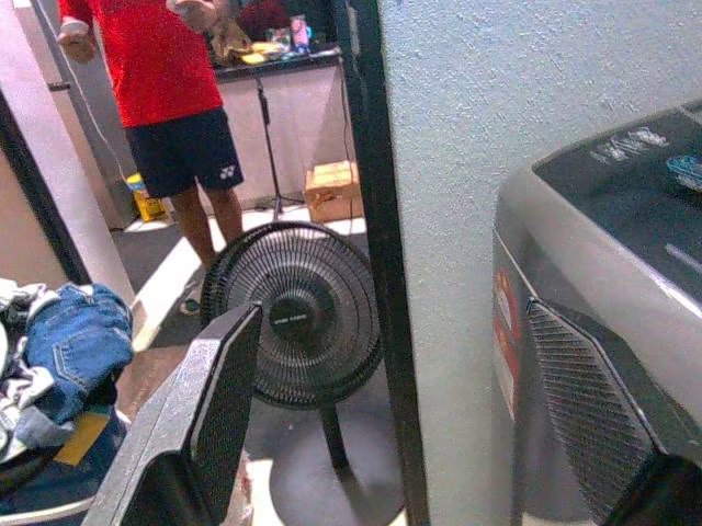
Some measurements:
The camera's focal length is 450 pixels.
Looking through the camera, the spot at <304, 239> is about 76.5 centimeters away.
Of the spot at <274, 328> and the spot at <543, 47>, the one nearer the lens is the spot at <543, 47>.
A straight line from the spot at <446, 283> to the spot at <543, 47> would be 26.3 centimeters long.
The spot at <446, 283> sits 53.0 centimeters from the camera.
The camera is separated from the spot at <452, 472> by 70.7 centimeters.
distance from the spot at <304, 239> to the spot at <528, 209> is roughly 50.7 centimeters
Measured from the camera, the spot at <528, 209> is 29.9 centimeters away.
